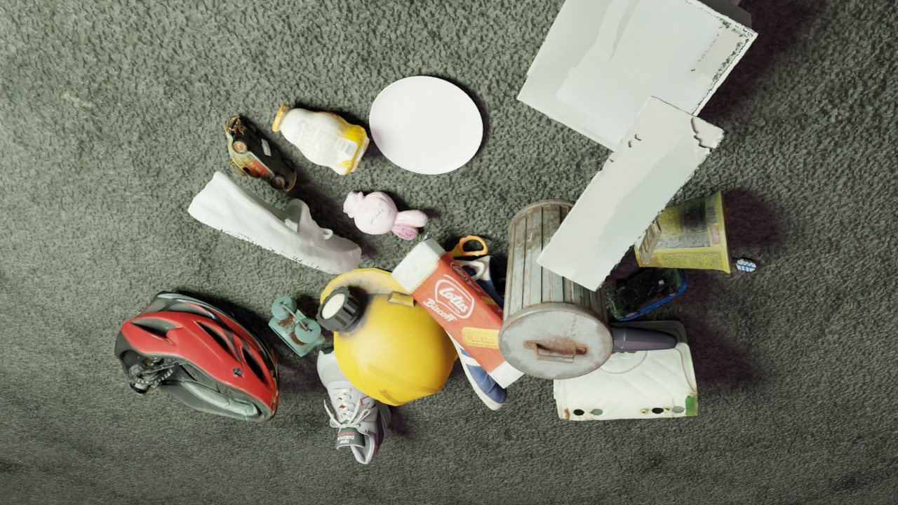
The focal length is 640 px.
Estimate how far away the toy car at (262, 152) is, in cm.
80.5
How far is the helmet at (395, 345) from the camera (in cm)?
99.2
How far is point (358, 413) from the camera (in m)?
1.081
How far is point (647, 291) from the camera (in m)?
0.872
